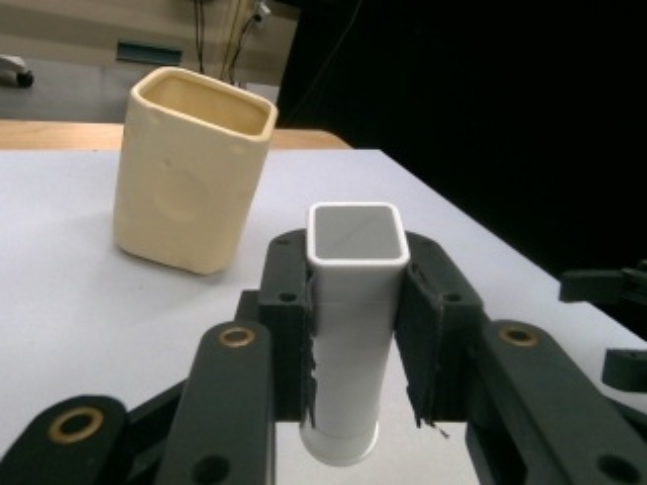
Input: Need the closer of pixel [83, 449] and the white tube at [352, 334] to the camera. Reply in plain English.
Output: Out of pixel [83, 449] and the white tube at [352, 334], closest to the camera is pixel [83, 449].
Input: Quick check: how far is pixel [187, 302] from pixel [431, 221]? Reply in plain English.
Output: The segment joining pixel [187, 302] and pixel [431, 221] has a length of 12.8 inches.
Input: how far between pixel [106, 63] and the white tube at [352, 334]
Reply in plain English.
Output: The 3D distance between pixel [106, 63] and the white tube at [352, 334] comes to 56.6 inches.
